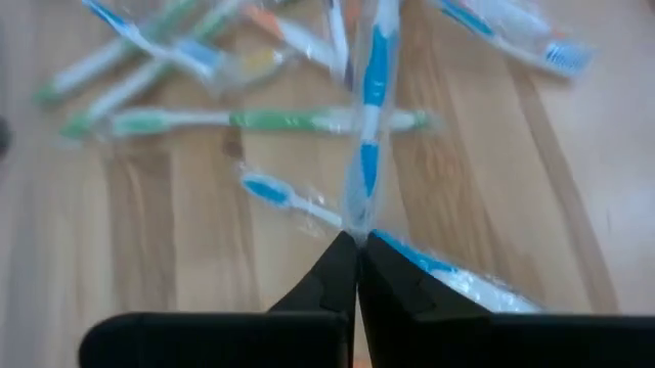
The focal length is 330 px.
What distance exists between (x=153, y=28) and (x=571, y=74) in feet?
0.896

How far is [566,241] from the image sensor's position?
7.36 inches

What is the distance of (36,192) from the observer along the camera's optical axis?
0.614 ft

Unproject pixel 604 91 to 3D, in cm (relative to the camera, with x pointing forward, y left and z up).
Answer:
(21.4, -17.9, 6.3)

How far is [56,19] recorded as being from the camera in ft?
0.719

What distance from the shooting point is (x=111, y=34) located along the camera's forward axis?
0.712 ft

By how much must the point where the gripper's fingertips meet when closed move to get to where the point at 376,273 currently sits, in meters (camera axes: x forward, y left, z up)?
(-0.032, -0.001, -0.001)

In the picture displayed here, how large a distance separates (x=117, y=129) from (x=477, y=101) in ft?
0.714

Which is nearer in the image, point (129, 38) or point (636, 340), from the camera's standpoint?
point (636, 340)

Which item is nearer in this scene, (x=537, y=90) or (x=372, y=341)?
(x=372, y=341)

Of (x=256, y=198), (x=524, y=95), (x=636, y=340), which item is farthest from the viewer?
(x=524, y=95)

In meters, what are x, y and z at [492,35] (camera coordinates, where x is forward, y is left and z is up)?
(0.223, -0.111, 0.103)

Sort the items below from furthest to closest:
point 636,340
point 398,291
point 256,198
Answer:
point 256,198, point 398,291, point 636,340

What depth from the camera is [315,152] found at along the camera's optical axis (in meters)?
0.197

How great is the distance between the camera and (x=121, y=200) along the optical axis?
187mm

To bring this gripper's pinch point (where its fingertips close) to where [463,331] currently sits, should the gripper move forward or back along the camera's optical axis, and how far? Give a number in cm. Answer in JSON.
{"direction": "back", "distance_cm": 6.8}

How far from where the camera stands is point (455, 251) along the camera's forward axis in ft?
0.603

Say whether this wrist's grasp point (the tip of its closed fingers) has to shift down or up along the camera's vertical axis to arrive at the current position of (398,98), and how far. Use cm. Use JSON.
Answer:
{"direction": "up", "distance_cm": 7.5}

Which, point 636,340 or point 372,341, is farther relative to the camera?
point 372,341

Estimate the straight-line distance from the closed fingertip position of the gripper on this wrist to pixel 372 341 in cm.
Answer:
3.2

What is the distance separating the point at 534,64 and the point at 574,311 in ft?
0.505

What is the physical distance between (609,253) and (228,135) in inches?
9.06

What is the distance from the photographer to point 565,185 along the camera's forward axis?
0.196m

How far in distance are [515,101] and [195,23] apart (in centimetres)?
21.2

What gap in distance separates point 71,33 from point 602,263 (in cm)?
35.7

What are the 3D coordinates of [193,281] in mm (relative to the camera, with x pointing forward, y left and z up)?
(176, 73, -51)

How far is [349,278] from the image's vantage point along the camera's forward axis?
2.82 inches
